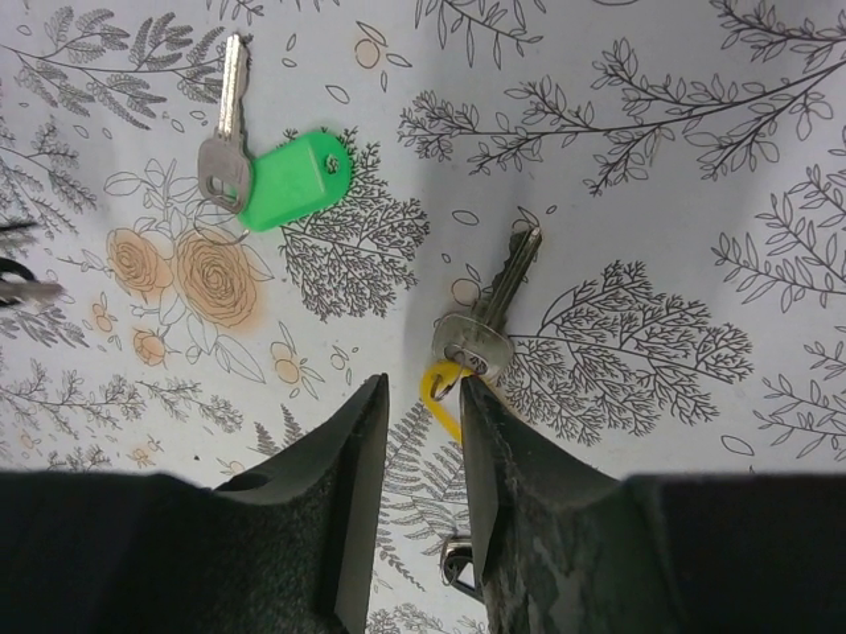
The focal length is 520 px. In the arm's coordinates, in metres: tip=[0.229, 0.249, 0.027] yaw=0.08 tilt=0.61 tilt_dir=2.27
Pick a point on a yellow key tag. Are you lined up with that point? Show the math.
Yellow key tag: at (444, 373)
Where the gripper would land if it went straight down: (448, 360)
Error right in the image ≈ -0.001 m
Error up in the image ≈ -0.004 m
Image right, in the arm's axes = (cos(yaw), sin(yaw)) = (cos(0.08), sin(0.08)) = (0.997, 0.080)
Image up, in the arm's axes = (-sin(yaw), cos(yaw)) = (-0.080, 0.997)
Move = error right × image right + error up × image up = -0.001 × (0.997, 0.080) + (-0.004) × (-0.080, 0.997) = (-0.001, -0.004) m
Target = tip + move = (0.229, 0.249) + (-0.001, -0.004) = (0.228, 0.245) m
Distance to move = √((-0.001)² + (-0.004)²) = 0.004 m
Lined up (within 0.02 m)? 0.004 < 0.02, so yes
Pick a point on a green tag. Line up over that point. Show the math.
Green tag: at (304, 177)
Where the gripper would land if it went straight down: (448, 360)
Error right in the image ≈ -0.046 m
Error up in the image ≈ 0.055 m
Image right, in the arm's axes = (cos(yaw), sin(yaw)) = (cos(0.08), sin(0.08)) = (0.997, 0.080)
Image up, in the arm's axes = (-sin(yaw), cos(yaw)) = (-0.080, 0.997)
Move = error right × image right + error up × image up = -0.046 × (0.997, 0.080) + 0.055 × (-0.080, 0.997) = (-0.050, 0.051) m
Target = tip + move = (0.229, 0.249) + (-0.050, 0.051) = (0.179, 0.300) m
Distance to move = √((-0.050)² + 0.051²) = 0.071 m
Lined up before moving (within 0.02 m)? 0.071 ≥ 0.02, so no
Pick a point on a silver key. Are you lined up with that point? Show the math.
Silver key: at (225, 171)
Where the gripper would land if it went straight down: (448, 360)
Error right in the image ≈ -0.078 m
Error up in the image ≈ 0.056 m
Image right, in the arm's axes = (cos(yaw), sin(yaw)) = (cos(0.08), sin(0.08)) = (0.997, 0.080)
Image up, in the arm's axes = (-sin(yaw), cos(yaw)) = (-0.080, 0.997)
Move = error right × image right + error up × image up = -0.078 × (0.997, 0.080) + 0.056 × (-0.080, 0.997) = (-0.082, 0.050) m
Target = tip + move = (0.229, 0.249) + (-0.082, 0.050) = (0.147, 0.299) m
Distance to move = √((-0.082)² + 0.050²) = 0.096 m
Lined up (within 0.02 m)? 0.096 ≥ 0.02, so no
